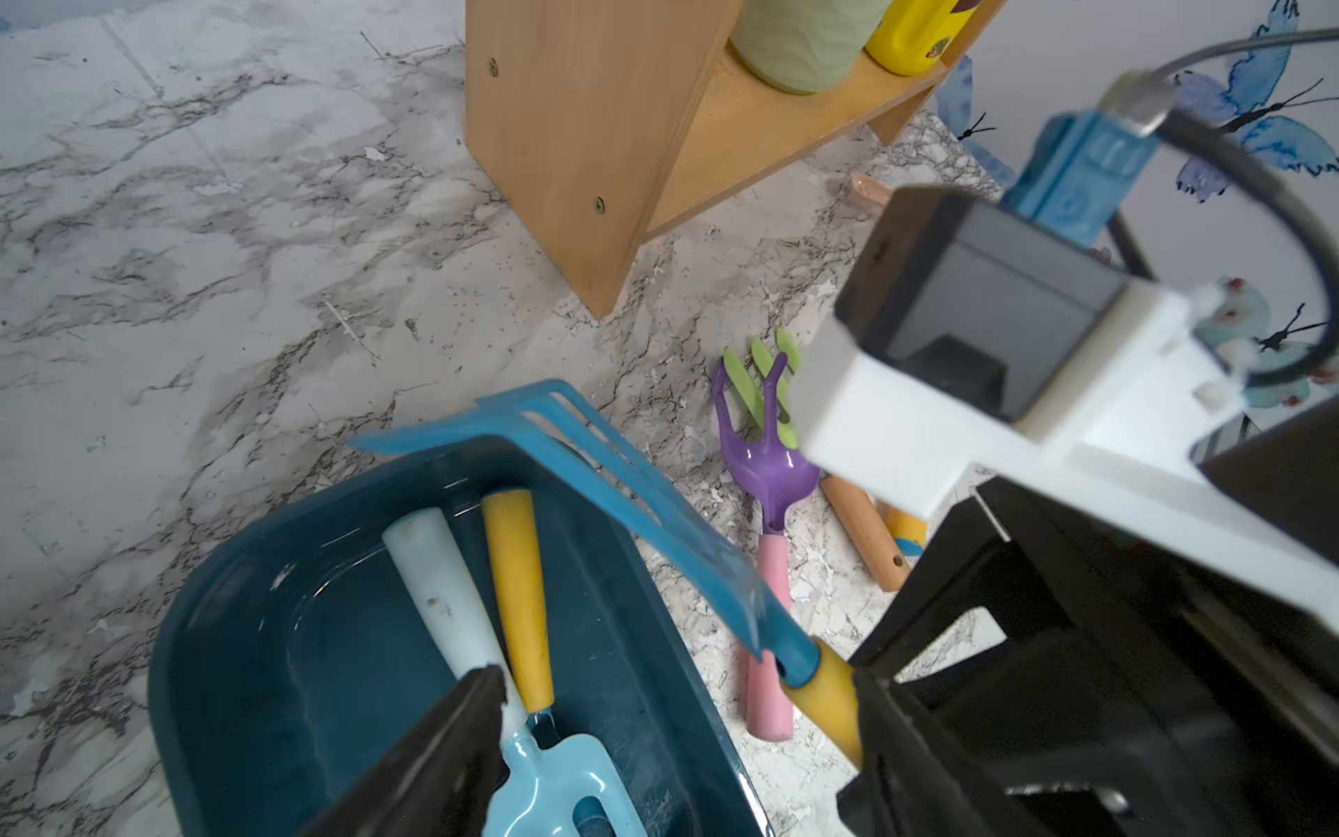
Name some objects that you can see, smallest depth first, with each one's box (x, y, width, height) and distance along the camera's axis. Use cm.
- dark teal plastic bin: [149, 438, 620, 399]; 21.2 cm
- light blue toy shovel: [383, 508, 263, 329]; 21.4 cm
- yellow handled tool: [482, 489, 72, 225]; 23.6 cm
- wooden shelf: [646, 49, 301, 190]; 30.2 cm

